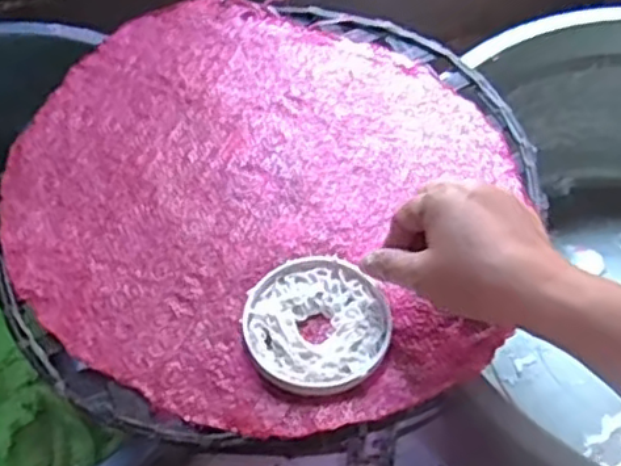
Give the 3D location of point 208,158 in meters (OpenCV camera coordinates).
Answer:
(-0.071, -0.052, 0.556)

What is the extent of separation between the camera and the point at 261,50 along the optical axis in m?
0.61

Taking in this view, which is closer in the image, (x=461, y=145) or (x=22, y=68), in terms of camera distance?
(x=461, y=145)

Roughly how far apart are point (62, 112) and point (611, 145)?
47.1cm

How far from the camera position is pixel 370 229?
1.701 ft

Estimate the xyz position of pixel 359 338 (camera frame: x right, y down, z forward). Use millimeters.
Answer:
(29, 62, 464)

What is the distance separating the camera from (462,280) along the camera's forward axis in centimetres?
40.1

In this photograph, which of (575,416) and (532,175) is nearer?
(532,175)

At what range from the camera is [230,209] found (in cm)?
52.9

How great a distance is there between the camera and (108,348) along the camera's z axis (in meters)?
0.47

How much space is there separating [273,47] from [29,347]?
0.29 metres

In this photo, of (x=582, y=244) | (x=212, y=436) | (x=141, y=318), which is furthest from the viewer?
(x=582, y=244)

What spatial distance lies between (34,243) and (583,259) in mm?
462

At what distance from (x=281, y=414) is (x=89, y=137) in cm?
24.9

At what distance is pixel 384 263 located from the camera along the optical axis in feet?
1.47

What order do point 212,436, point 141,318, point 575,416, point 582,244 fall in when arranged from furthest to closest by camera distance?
point 582,244
point 575,416
point 141,318
point 212,436

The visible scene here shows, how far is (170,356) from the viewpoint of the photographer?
0.47 metres

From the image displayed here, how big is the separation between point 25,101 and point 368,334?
395 millimetres

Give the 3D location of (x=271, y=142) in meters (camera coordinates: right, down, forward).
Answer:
(-0.028, -0.064, 0.565)

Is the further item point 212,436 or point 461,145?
point 461,145

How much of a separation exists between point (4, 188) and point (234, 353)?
0.20 metres

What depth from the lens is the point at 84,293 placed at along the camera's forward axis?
488 millimetres

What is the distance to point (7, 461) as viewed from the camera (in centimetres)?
55.7
